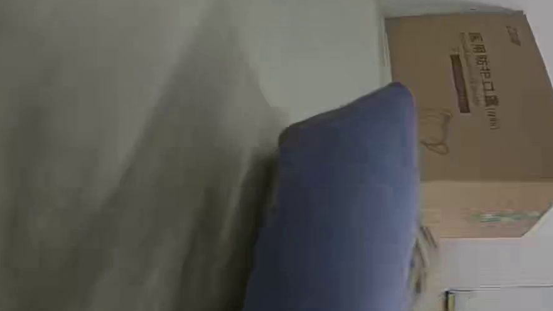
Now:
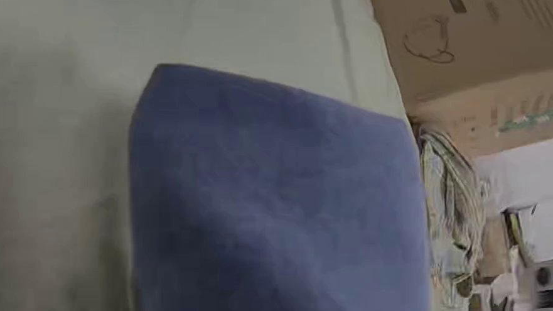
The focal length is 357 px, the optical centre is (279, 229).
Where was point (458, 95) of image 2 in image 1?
[443, 184]
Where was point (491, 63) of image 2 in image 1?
[479, 163]
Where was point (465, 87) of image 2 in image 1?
[451, 178]
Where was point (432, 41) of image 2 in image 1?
[433, 131]
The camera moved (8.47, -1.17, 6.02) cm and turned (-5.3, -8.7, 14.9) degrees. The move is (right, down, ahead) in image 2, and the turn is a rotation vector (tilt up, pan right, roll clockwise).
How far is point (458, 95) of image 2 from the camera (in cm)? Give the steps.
In image 1: (443, 184)
Lens distortion: too large to triangulate
Estimated depth ≈ 67.5 cm
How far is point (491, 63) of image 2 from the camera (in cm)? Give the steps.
In image 1: (479, 163)
Lens distortion: too large to triangulate
Estimated depth ≈ 62.7 cm
